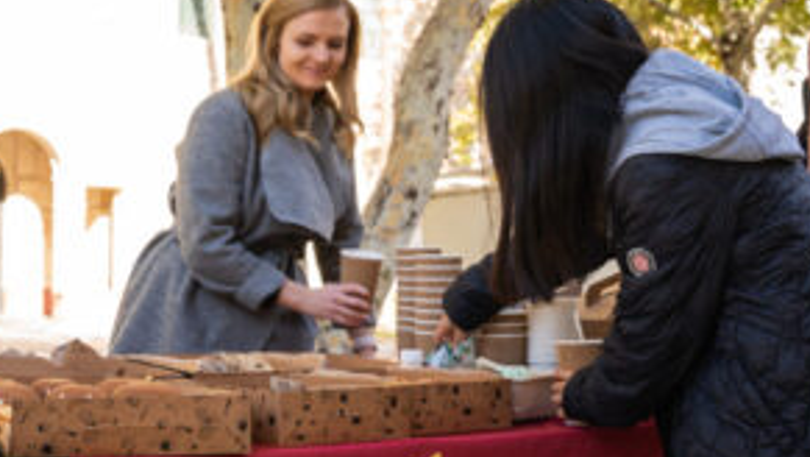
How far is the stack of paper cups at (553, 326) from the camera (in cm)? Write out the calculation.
Endpoints: (554, 295), (554, 370)
True size ≈ 17.5 cm
Size in pixels = 370 − 295 = 75 px
Focal length ≈ 1420 px
Depth = focal length × true size ÷ size in pixels = 1420 × 17.5 ÷ 75 = 331.3 cm
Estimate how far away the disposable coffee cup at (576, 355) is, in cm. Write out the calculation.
Endpoints: (556, 350), (600, 350)
True size ≈ 9.7 cm
Size in pixels = 600 − 556 = 44 px
Depth = focal length × true size ÷ size in pixels = 1420 × 9.7 ÷ 44 = 313.0 cm
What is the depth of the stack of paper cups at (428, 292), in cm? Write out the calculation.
Endpoints: (430, 247), (424, 352)
True size ≈ 26.1 cm
Size in pixels = √((430 − 424)² + (352 − 247)²) = 105 px
Depth = focal length × true size ÷ size in pixels = 1420 × 26.1 ÷ 105 = 353.0 cm
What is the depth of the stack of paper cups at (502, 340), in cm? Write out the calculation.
Endpoints: (510, 308), (510, 366)
True size ≈ 13.8 cm
Size in pixels = 366 − 308 = 58 px
Depth = focal length × true size ÷ size in pixels = 1420 × 13.8 ÷ 58 = 337.9 cm
